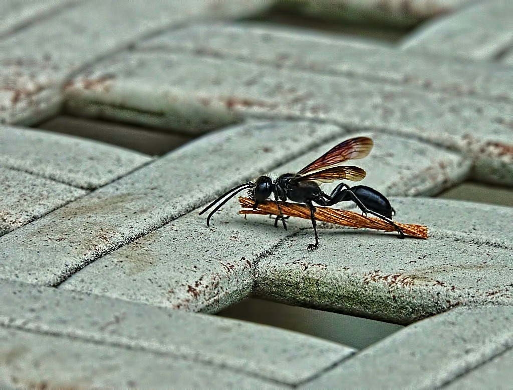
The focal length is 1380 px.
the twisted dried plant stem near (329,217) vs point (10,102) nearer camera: the twisted dried plant stem near (329,217)
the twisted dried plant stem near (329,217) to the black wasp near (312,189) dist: 0.4 centimeters
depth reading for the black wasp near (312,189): 14.2 centimeters
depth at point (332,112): 17.3 centimeters
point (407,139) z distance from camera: 16.8 centimeters
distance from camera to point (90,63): 19.1 centimeters
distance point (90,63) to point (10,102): 1.8 centimeters
